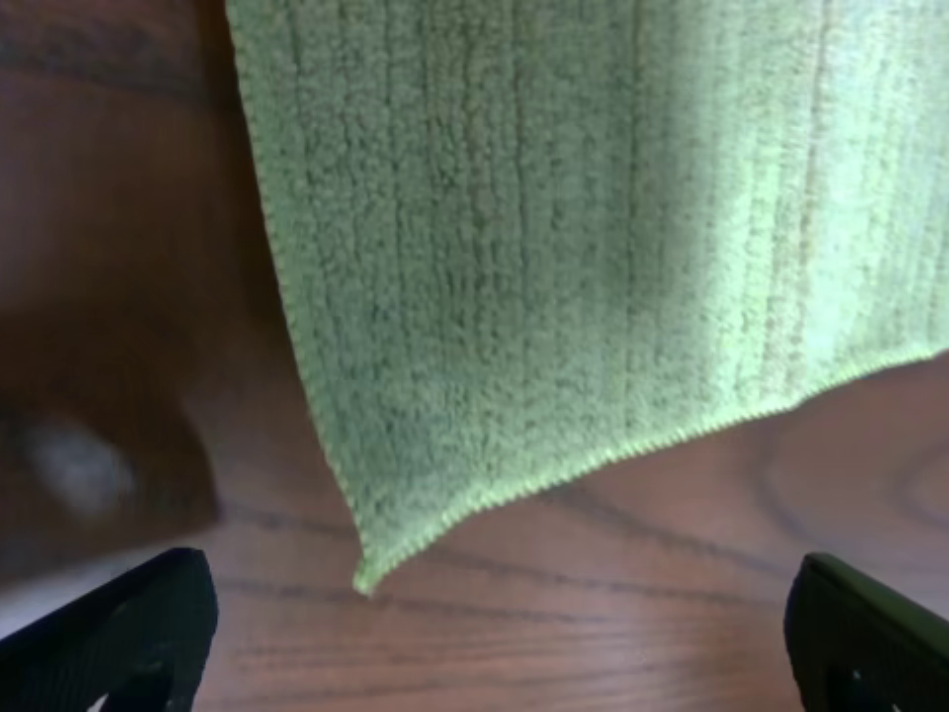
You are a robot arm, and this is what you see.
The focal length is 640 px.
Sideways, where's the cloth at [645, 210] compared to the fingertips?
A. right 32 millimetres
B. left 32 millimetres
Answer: A.
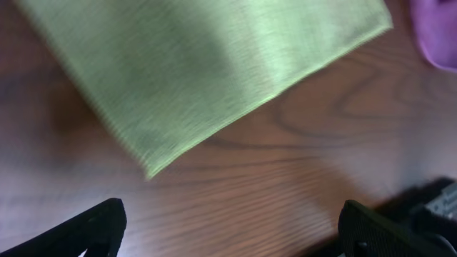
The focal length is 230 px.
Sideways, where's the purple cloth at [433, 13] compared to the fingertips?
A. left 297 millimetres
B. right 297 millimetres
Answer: B.
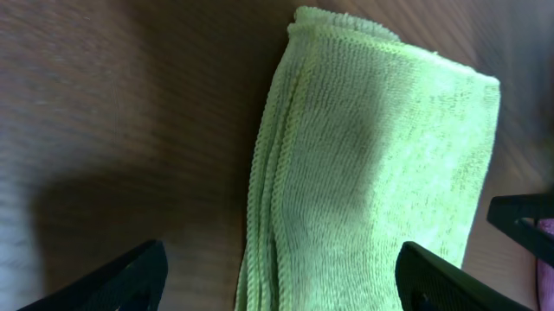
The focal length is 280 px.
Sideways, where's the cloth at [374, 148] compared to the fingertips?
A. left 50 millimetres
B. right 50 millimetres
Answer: B.
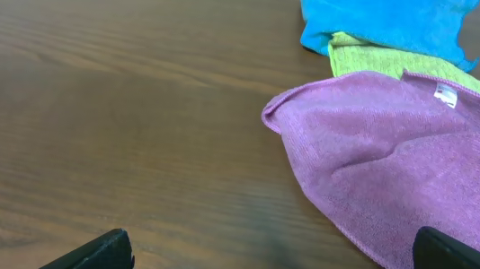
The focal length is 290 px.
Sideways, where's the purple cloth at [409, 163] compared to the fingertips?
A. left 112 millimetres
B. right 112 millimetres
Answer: B.
